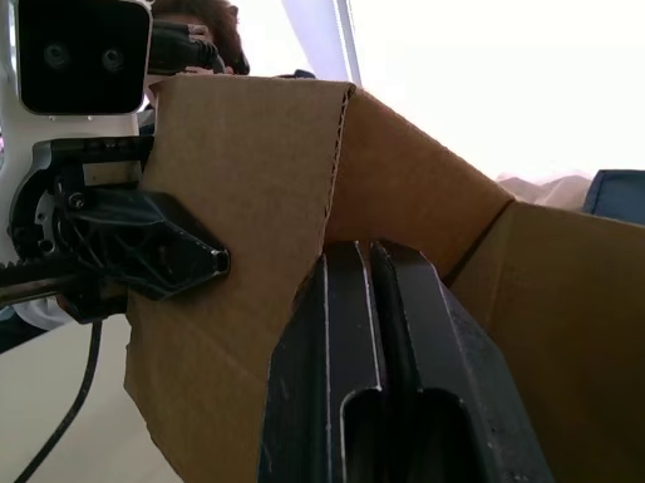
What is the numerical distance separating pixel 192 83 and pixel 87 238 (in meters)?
0.060

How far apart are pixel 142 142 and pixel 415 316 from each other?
137 millimetres

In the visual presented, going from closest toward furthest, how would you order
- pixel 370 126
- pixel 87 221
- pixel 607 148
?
pixel 370 126
pixel 87 221
pixel 607 148

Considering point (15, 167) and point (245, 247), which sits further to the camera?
point (15, 167)

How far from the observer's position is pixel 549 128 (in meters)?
0.790

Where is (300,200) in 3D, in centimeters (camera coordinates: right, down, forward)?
(-0.4, -0.8, 9.7)

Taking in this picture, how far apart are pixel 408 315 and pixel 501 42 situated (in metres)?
0.851

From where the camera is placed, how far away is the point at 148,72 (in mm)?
188

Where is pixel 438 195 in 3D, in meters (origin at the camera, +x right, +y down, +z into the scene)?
(0.028, -0.011, 0.117)

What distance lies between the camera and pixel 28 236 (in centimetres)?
16.4

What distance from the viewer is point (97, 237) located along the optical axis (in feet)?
0.490

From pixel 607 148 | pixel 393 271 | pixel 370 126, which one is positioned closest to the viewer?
pixel 393 271

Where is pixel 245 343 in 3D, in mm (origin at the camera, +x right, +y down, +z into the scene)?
(-18, 23, 113)

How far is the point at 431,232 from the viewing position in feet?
0.396

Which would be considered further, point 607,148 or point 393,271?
point 607,148

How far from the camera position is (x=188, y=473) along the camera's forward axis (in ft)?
0.434

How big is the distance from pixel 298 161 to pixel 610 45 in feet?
2.481

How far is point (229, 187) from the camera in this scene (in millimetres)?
118

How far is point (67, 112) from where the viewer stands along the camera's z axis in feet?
0.548

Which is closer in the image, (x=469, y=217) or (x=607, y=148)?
(x=469, y=217)

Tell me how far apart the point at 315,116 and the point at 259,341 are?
50 mm

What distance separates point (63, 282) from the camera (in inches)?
6.32

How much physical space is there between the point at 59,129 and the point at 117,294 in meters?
0.060
